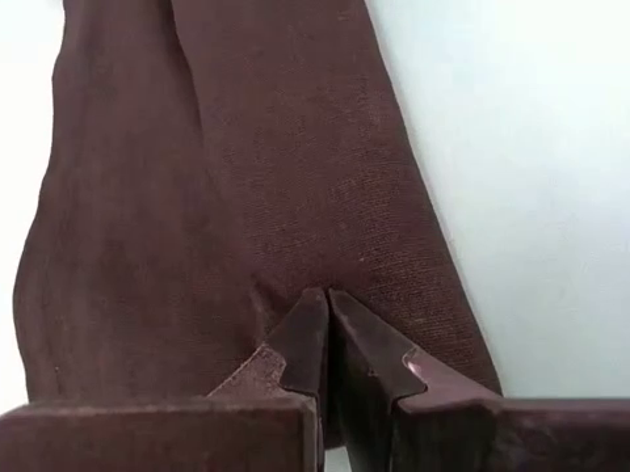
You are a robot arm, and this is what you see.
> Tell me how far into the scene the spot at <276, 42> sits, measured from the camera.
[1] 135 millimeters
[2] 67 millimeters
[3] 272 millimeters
[1]
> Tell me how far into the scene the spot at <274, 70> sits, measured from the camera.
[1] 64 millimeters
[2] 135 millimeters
[2]
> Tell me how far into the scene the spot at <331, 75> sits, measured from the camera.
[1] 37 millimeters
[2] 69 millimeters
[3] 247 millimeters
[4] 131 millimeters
[4]
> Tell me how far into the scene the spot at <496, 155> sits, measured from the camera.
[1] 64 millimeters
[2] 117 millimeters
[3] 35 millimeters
[2]
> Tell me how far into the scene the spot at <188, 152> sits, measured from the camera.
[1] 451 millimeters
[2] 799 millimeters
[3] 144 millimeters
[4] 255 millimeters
[3]
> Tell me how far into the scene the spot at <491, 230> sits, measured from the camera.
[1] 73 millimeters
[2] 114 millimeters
[2]
